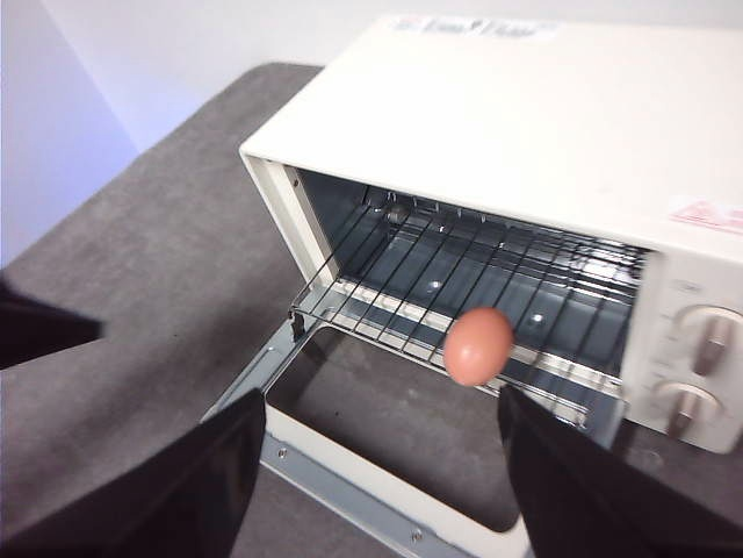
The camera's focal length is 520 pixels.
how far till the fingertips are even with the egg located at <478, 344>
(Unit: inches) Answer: 8.5 in
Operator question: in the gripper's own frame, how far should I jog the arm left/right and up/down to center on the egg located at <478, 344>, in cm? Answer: Right by 6.7 cm; down by 10.2 cm
